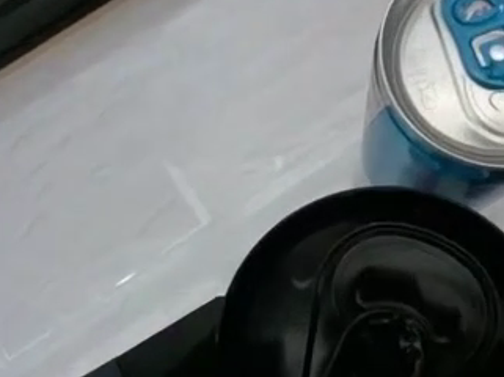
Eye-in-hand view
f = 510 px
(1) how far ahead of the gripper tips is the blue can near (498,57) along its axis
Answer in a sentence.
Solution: Ignoring sideways offset, the blue can near (498,57) is ahead of the fingertips along the approach axis by 16 millimeters.
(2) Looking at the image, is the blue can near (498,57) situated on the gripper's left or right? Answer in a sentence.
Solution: Compared with the jaws, the blue can near (498,57) is off to the right.
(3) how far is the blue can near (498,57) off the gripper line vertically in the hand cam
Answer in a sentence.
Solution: The vertical component of the blue can near (498,57)'s offset from the gripper axis, in the wrist image, is 53 millimeters up.
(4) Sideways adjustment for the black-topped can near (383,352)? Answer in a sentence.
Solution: Compared with the fingertips, the black-topped can near (383,352) sits off to the side by 1 millimeter right.
